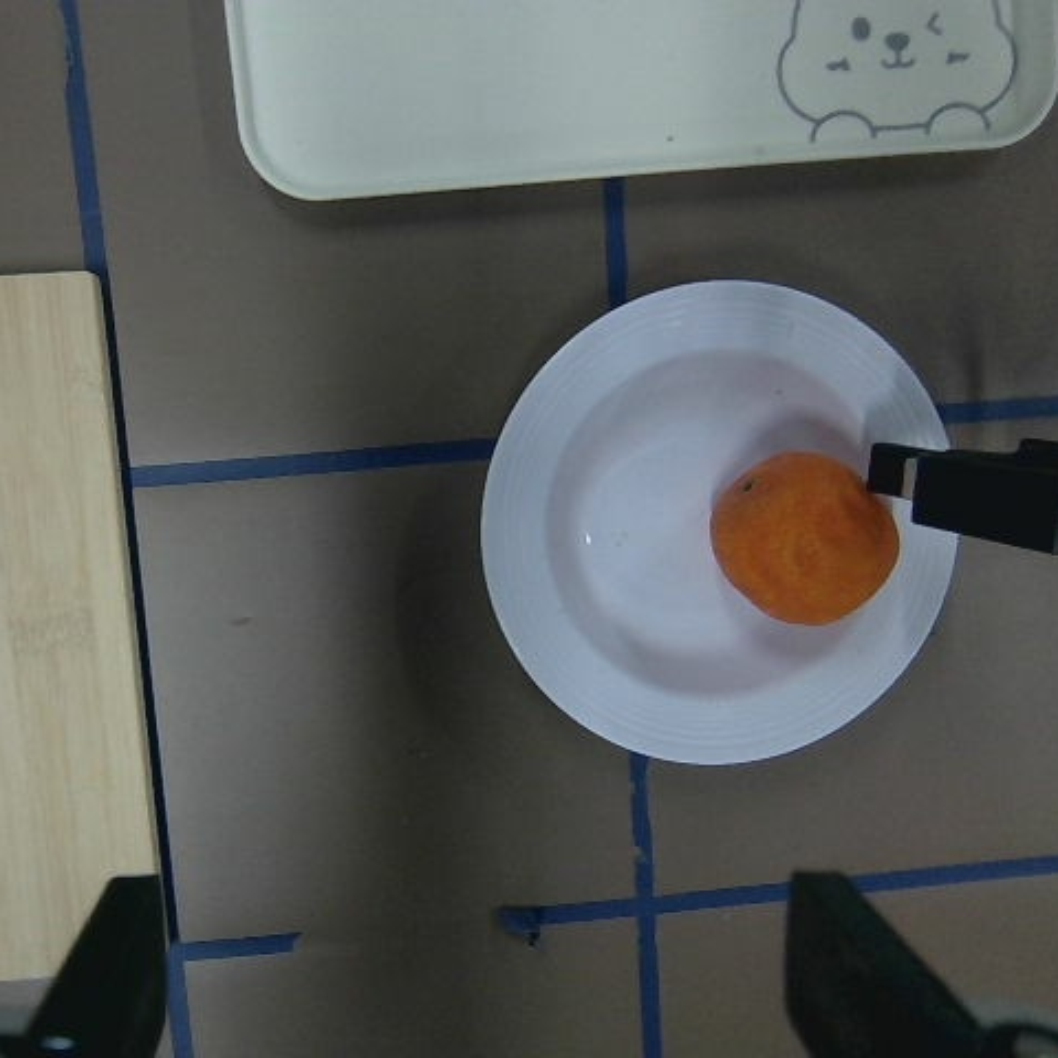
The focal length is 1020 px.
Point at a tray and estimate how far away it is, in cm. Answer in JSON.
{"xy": [364, 98], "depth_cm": 46.0}
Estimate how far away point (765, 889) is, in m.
0.522
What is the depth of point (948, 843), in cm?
52.5
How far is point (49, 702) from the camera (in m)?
0.478
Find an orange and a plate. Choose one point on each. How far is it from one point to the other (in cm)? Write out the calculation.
Orange: at (805, 538), depth ~ 43.0 cm
Plate: at (697, 380), depth ~ 46.8 cm
Gap across the image ~ 8.0 cm
Depth gap = 46.8 - 43.0 = 3.8 cm
Total distance = sqrt(gap across the image**2 + depth gap**2) = sqrt(8.0**2 + 3.8**2) = 8.9 cm
